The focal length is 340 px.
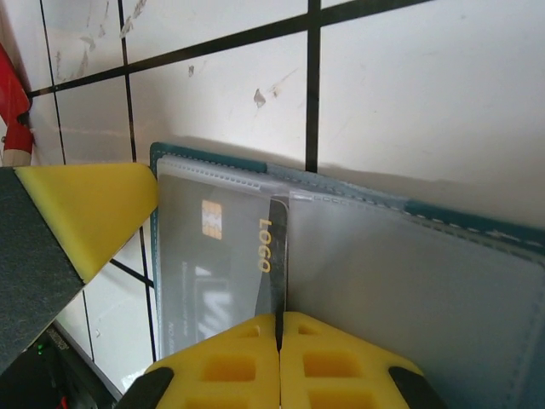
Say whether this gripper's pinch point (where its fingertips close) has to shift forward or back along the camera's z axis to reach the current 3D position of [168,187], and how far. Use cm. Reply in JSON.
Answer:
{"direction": "forward", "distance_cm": 3.1}

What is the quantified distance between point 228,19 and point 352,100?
5.0cm

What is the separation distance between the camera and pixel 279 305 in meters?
0.095

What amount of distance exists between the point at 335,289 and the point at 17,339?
85 millimetres

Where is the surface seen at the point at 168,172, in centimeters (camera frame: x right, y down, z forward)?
(-3.8, -1.3, 12.3)

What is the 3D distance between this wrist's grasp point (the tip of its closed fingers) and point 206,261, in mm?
37

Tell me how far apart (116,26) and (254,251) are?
0.121m

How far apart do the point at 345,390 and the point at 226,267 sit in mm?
59

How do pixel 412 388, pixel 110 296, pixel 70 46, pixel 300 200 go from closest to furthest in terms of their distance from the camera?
1. pixel 412 388
2. pixel 300 200
3. pixel 70 46
4. pixel 110 296

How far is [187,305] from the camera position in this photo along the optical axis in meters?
0.129

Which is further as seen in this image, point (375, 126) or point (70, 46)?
point (70, 46)

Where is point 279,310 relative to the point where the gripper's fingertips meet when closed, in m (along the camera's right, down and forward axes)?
(0.000, -0.005, 0.002)

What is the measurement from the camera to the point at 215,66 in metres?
0.108

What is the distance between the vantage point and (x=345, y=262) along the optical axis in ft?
0.262

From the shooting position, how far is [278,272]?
0.094 metres

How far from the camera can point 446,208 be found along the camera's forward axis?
0.068 metres

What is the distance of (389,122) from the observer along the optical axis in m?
0.074

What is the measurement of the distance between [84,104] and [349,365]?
0.188 meters

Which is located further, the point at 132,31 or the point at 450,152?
the point at 132,31

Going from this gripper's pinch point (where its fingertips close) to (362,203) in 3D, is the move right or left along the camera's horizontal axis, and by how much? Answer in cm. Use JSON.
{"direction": "right", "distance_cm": 1.8}

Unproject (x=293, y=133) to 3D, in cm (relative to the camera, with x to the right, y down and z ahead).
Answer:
(0.6, -2.0, 9.2)

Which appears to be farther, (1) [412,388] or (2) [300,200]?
(2) [300,200]

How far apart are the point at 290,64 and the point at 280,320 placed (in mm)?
66

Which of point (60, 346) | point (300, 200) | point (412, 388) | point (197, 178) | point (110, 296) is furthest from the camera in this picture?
point (60, 346)

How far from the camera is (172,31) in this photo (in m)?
0.120

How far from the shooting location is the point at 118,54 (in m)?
0.149

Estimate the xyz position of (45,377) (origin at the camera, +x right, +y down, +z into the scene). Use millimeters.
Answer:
(-192, 143, 282)
